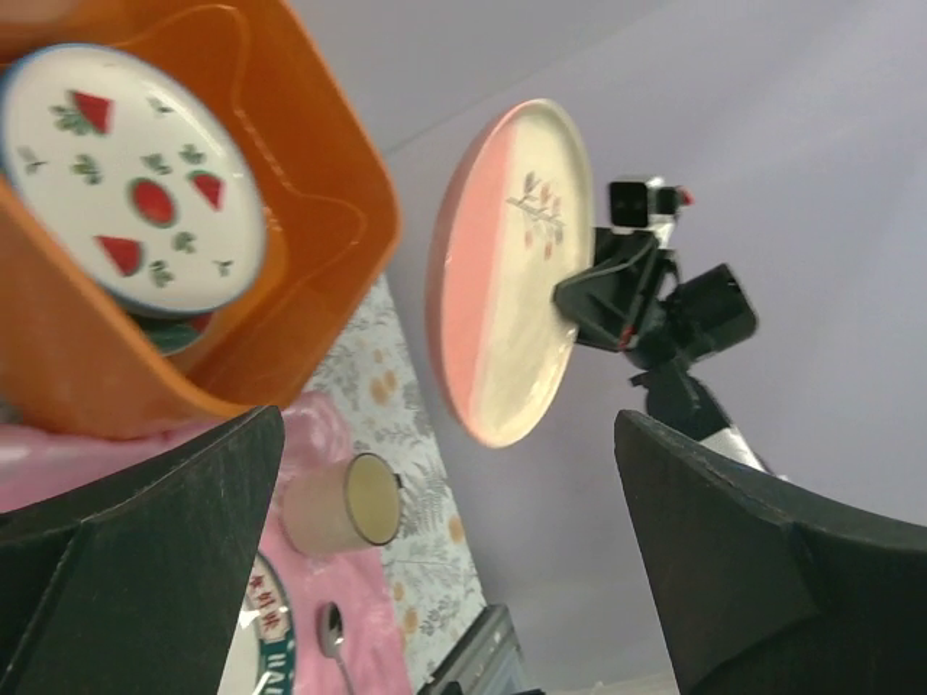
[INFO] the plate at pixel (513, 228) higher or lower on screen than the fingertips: higher
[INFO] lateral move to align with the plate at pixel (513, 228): right: 0.04 meters
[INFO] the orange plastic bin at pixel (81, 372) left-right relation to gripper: left
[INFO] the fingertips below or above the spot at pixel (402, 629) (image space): above
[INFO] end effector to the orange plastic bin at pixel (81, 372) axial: 0.10 meters
